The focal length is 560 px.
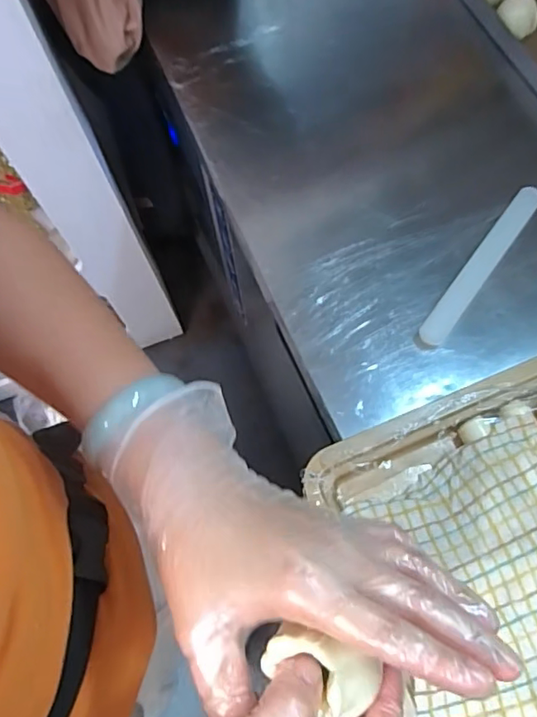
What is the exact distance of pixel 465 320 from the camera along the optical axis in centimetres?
57.7

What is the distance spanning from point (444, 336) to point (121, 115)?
2.691 feet

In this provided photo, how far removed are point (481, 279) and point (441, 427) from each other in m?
0.181

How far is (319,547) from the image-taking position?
22.4 centimetres

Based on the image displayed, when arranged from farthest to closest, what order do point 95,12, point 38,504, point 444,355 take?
1. point 95,12
2. point 444,355
3. point 38,504

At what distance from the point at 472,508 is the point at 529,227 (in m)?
0.328

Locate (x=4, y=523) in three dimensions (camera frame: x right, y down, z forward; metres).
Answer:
(-0.109, 0.071, 0.244)

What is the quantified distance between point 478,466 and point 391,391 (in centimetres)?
11.4

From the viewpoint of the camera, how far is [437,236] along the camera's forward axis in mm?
615

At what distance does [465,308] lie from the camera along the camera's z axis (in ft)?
1.905

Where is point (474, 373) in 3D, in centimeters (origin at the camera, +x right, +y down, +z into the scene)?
(21.5, 1.8, 55.6)

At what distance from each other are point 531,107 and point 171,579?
0.727 meters

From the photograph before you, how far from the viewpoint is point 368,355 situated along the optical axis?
0.571 m

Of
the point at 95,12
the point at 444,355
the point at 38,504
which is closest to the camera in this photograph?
the point at 38,504

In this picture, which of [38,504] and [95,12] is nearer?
[38,504]

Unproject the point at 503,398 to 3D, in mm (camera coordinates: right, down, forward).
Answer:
(229, 40, 514)

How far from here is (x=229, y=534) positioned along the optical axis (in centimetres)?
23.4

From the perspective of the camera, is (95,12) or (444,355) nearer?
(444,355)

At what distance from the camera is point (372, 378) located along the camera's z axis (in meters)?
0.563

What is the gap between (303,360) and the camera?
570 millimetres

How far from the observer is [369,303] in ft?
1.935

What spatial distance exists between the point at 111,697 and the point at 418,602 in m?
0.223
